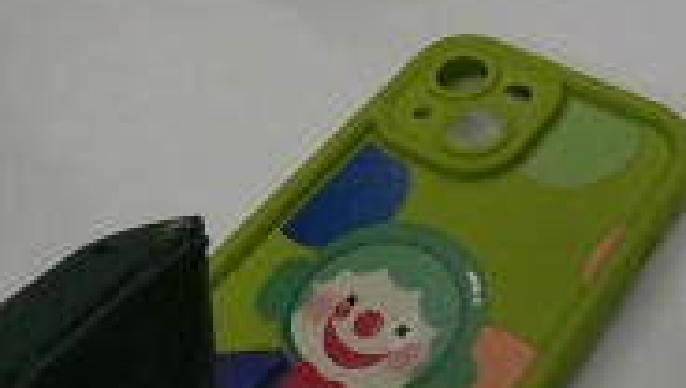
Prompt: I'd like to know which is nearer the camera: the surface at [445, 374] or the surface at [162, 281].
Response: surface at [162, 281]

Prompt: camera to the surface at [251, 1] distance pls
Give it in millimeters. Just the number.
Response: 249

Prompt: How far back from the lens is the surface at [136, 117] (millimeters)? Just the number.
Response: 229

